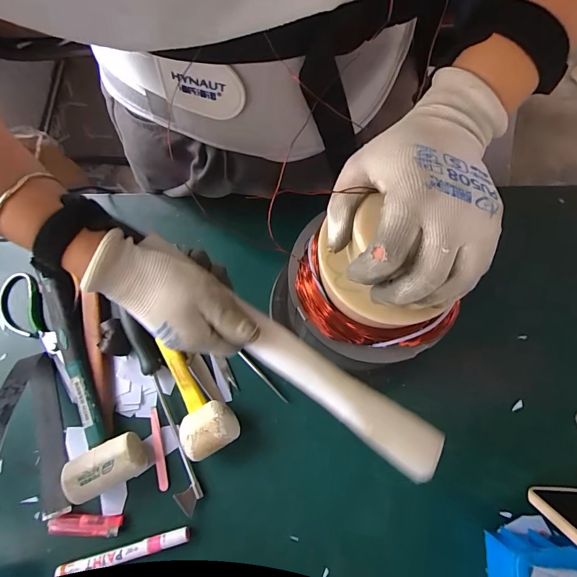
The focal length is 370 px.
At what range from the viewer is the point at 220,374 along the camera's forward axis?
463 millimetres

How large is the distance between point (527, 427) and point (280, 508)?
307 millimetres

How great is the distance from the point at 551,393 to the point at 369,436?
1.007ft

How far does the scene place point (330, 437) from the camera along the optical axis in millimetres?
456

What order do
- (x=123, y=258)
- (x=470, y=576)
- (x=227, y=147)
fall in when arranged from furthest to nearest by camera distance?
(x=470, y=576) → (x=227, y=147) → (x=123, y=258)

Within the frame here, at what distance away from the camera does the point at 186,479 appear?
16.90 inches

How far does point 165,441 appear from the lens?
17.43 inches

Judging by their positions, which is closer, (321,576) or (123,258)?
(123,258)

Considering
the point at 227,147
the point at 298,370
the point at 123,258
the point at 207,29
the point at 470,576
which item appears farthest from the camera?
the point at 470,576

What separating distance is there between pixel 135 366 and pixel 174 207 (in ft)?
0.739

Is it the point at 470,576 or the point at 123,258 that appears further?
the point at 470,576

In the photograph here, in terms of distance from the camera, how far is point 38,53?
1.062 meters

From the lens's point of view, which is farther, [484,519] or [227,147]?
[484,519]

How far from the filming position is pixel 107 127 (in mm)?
1589

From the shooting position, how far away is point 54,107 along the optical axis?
1.524 m

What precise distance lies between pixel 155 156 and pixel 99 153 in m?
1.325

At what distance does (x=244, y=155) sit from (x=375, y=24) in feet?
0.518

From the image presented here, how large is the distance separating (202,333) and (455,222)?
192 mm

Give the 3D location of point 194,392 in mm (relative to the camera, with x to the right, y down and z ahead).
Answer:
(-108, 120, 431)

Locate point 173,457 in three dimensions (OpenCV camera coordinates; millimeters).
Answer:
(-135, 198, 439)

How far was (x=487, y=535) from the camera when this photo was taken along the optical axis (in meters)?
0.403

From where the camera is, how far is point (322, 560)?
1.361ft

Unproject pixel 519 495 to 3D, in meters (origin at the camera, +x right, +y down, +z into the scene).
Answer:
(0.262, 0.235, 0.425)
